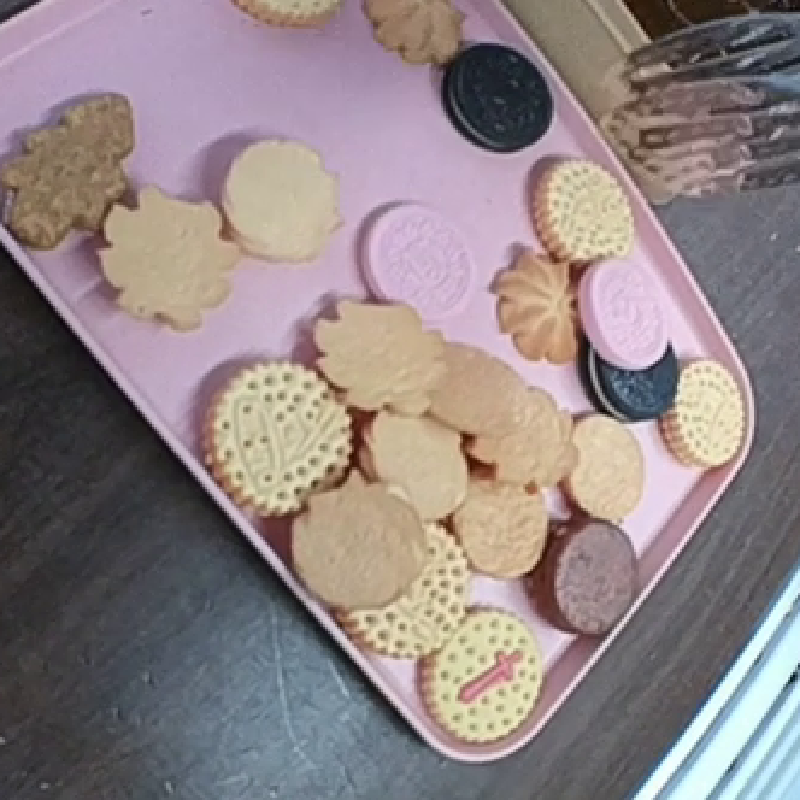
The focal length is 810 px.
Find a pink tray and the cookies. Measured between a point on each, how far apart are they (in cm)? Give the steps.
Pink tray: at (157, 54), depth ≈ 24.1 cm
Cookies: at (278, 434), depth ≈ 24.7 cm
Difference across the image ≈ 13.9 cm
Depth difference = 24.7 - 24.1 = 0.6 cm
Straight-line distance = sqrt(difference across the image^2 + depth difference^2) = sqrt(13.9^2 + 0.6^2) = 13.9 cm
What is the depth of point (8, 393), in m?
0.228
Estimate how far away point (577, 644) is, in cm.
30.2
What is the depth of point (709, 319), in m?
0.326
